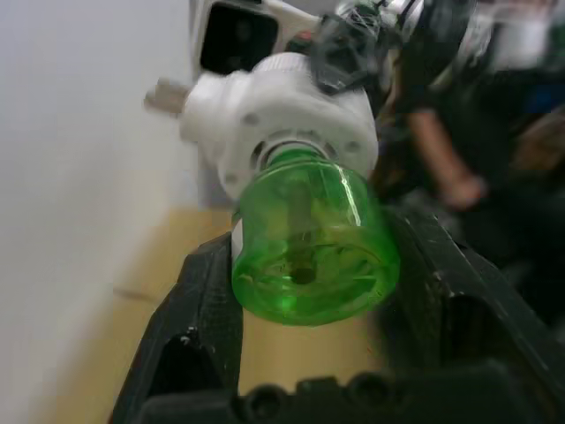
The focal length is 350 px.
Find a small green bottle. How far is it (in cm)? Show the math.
Position in the image: (314, 253)
Endpoints: (232, 237), (390, 237)
Size in pixels = 390 - 232 = 158 px
Physical size: about 3.8 cm
Distance from the camera = focal length * physical size / size in pixels = 350 * 3.8 / 158 = 8.4 cm
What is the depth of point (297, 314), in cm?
9.1
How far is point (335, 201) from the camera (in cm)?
8.4
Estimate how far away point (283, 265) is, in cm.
8.1
